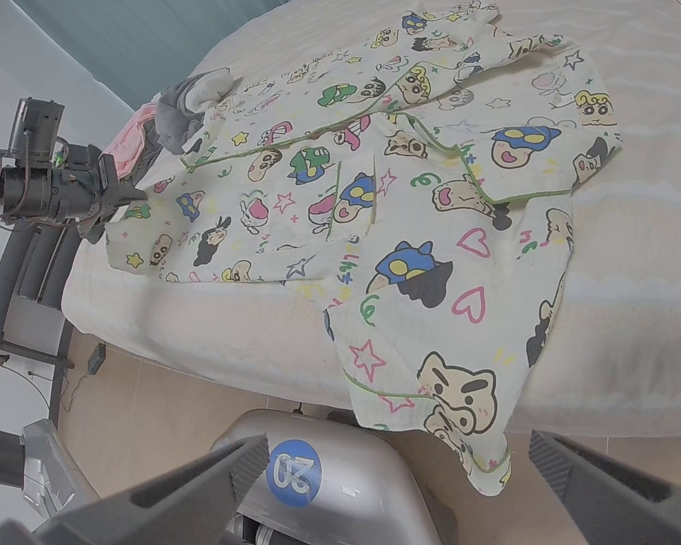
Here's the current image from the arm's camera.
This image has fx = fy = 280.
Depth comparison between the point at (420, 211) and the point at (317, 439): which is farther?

It would be the point at (317, 439).

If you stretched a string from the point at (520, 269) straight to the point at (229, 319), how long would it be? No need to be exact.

approx 25 cm

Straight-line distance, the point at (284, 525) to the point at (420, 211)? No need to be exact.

Roughly 45 cm.

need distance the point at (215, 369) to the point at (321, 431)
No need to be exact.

Straight line: 18 cm.

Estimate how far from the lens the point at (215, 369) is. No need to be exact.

Its depth is about 31 cm.

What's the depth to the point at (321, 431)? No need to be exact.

Looks like 38 cm.

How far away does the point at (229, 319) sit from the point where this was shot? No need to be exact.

27 cm from the camera.

